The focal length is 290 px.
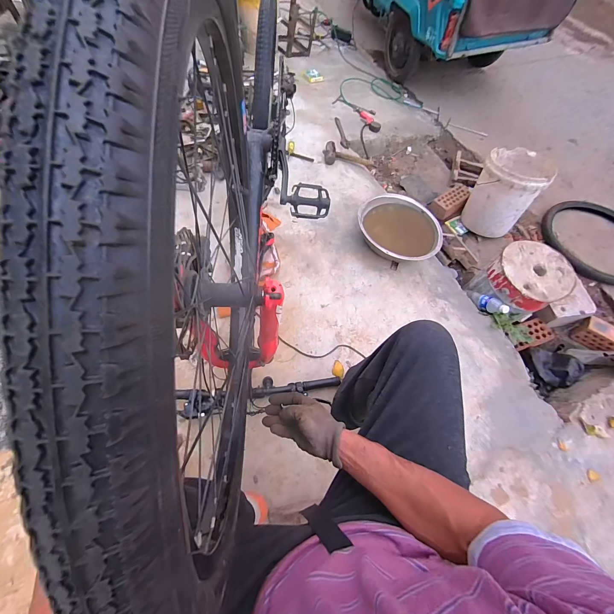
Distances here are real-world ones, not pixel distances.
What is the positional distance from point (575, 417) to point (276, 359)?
3.420 feet

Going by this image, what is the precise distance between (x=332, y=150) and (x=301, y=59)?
1.188 meters

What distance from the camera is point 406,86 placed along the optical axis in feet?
7.311

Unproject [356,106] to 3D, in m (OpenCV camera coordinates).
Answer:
(0.324, -1.316, 1.913)

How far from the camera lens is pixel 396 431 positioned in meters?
0.504

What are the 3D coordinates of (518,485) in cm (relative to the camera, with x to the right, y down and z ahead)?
(63.2, 53.4, 87.1)

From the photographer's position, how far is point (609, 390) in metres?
1.064

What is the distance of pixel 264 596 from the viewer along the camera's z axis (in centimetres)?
36.6

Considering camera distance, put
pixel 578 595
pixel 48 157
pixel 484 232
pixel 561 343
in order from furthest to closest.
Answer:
pixel 484 232, pixel 561 343, pixel 578 595, pixel 48 157

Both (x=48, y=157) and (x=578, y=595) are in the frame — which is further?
(x=578, y=595)

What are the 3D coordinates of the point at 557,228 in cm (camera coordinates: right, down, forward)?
(147.4, -46.3, 170.9)

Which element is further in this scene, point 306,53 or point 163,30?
point 306,53

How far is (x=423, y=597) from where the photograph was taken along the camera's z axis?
0.799 feet

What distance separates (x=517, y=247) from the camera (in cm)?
120.9

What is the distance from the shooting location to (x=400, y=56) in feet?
7.095

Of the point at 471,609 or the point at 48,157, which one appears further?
the point at 471,609

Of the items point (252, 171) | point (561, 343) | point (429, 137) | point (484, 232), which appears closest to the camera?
point (252, 171)

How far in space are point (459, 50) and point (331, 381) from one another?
2.273m

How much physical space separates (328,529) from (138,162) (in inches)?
19.30

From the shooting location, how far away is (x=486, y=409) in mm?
973

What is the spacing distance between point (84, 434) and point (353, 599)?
1.138 feet

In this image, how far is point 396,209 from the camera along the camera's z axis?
4.293ft

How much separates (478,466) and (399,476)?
0.647 meters
